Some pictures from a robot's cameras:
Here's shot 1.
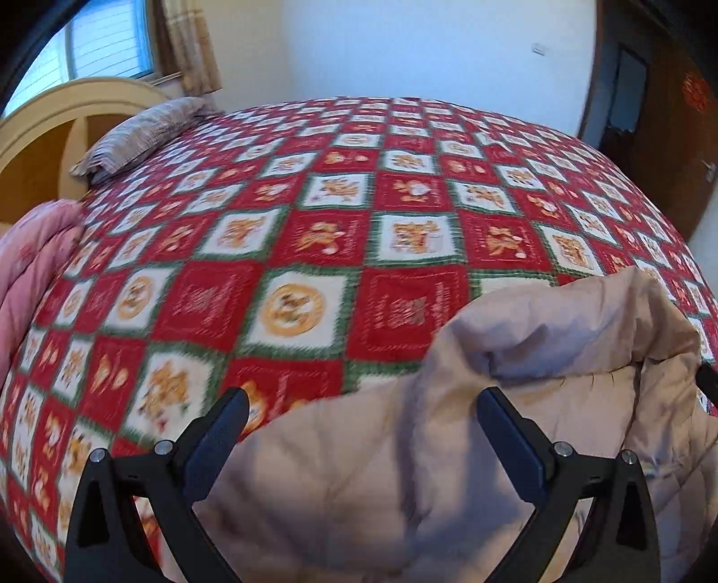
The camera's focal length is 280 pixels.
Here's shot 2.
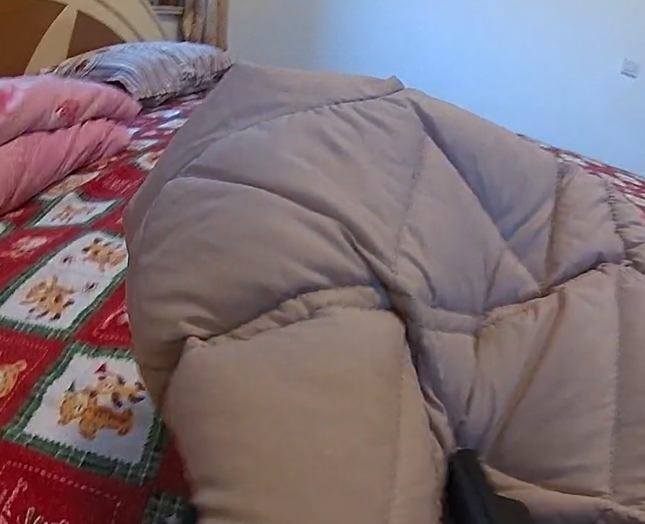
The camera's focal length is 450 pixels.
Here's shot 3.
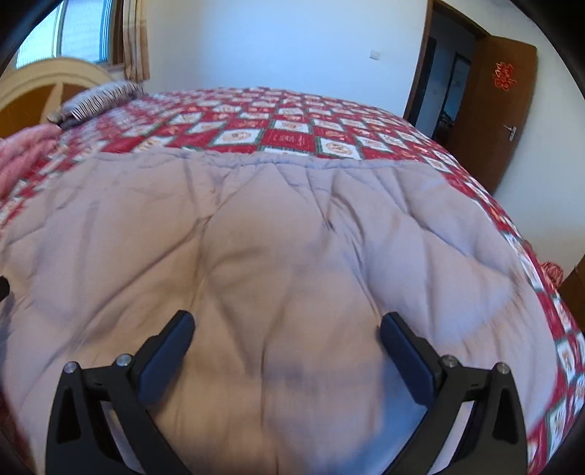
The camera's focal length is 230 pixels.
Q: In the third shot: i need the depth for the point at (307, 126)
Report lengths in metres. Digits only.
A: 0.461
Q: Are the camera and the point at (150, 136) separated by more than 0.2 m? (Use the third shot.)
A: yes
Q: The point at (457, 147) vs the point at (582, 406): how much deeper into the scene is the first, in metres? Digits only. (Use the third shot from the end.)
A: 0.299
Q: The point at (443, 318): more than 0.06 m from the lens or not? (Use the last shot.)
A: yes
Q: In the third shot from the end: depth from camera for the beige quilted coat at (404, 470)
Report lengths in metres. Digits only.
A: 0.121
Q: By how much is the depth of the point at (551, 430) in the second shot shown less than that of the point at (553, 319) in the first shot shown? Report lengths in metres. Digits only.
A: 0.022
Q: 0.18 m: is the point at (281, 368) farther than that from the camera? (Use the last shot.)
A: no
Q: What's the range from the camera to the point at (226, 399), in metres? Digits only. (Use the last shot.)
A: 0.074
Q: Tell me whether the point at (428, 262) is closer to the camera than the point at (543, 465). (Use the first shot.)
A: no
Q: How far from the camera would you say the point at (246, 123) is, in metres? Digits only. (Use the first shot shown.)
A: 0.643
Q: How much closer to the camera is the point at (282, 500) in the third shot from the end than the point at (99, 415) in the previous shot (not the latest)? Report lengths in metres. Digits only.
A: 0.095
